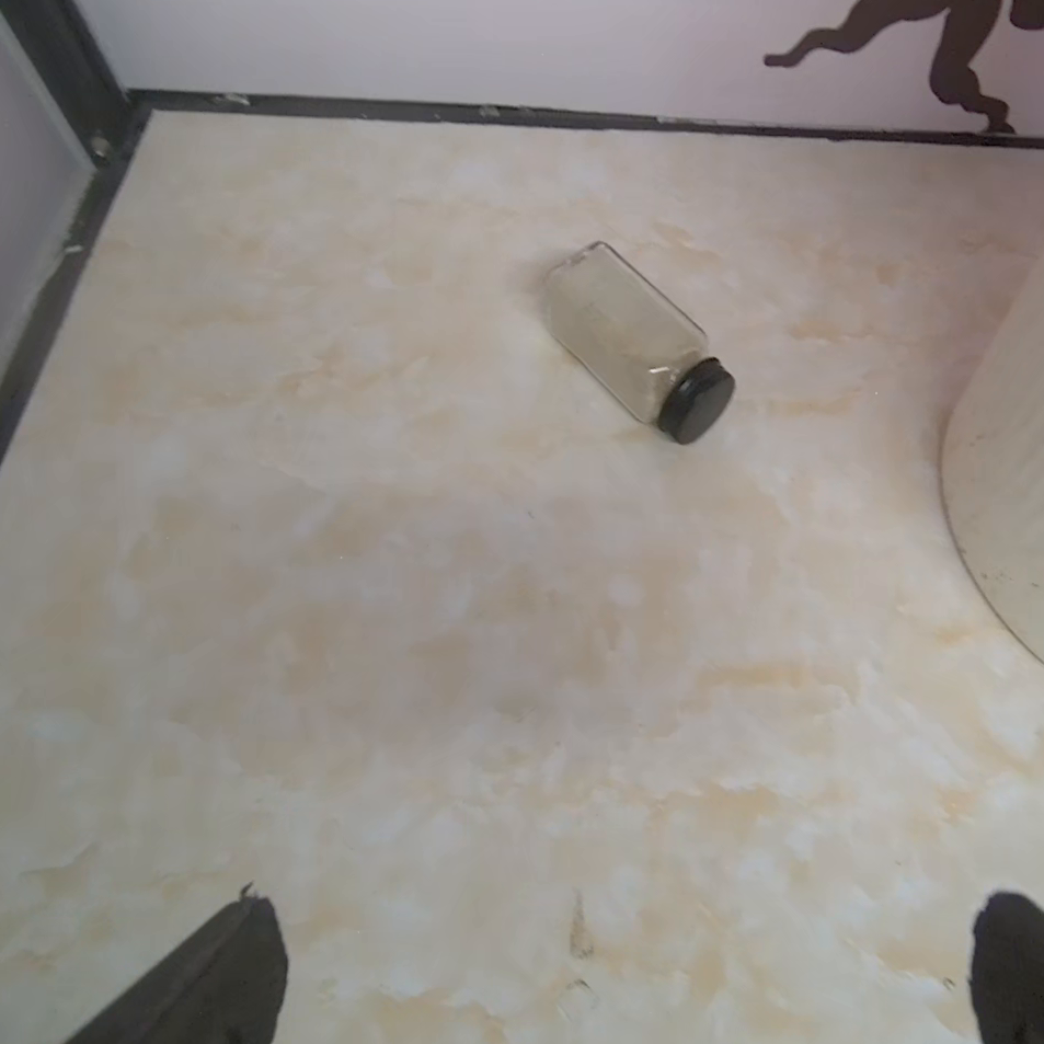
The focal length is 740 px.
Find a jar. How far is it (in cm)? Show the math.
Pixel: (639, 351)
Edges: (558, 263), (715, 422)
Size in pixels = √((715 - 558)² + (422 - 263)²) = 223 px
Actual size ≈ 11.4 cm
Distance = focal length · actual size / size in pixels = 740 · 11.4 / 223 = 37.8 cm
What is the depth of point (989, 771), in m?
0.314
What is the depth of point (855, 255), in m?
0.449
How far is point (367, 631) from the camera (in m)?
0.328
